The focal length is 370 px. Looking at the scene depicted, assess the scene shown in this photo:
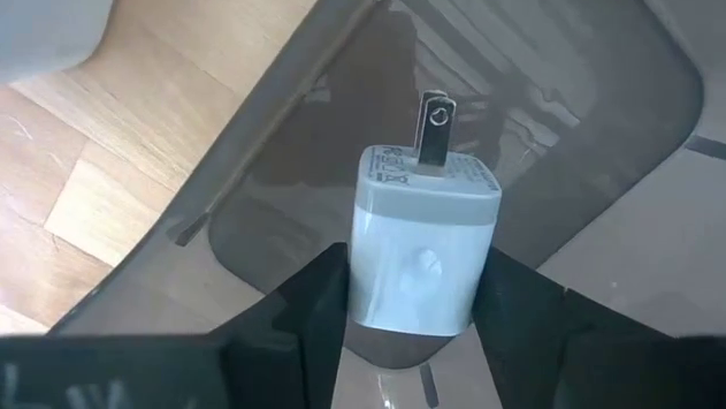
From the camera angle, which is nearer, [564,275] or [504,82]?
[504,82]

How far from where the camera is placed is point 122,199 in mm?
146

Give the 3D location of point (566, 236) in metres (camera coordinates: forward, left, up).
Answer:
(0.152, -0.084, -0.013)

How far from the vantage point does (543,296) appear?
0.07 metres

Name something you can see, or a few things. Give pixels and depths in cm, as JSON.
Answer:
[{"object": "white plug charger", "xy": [423, 241], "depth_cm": 8.6}]

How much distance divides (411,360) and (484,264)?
0.11 metres

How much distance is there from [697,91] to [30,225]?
0.847 feet

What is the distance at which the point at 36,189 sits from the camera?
14.4cm

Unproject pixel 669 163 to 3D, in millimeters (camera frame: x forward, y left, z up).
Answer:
(138, -115, 15)

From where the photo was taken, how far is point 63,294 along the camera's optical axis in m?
0.16

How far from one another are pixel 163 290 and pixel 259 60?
0.350 ft

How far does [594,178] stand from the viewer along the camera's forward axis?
5.63 inches

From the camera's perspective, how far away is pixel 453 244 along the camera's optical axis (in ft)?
0.28

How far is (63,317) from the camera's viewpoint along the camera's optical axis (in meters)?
0.17

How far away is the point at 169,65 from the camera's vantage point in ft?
0.42

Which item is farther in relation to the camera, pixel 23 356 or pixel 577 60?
pixel 577 60

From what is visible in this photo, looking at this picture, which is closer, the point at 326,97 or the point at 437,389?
the point at 326,97
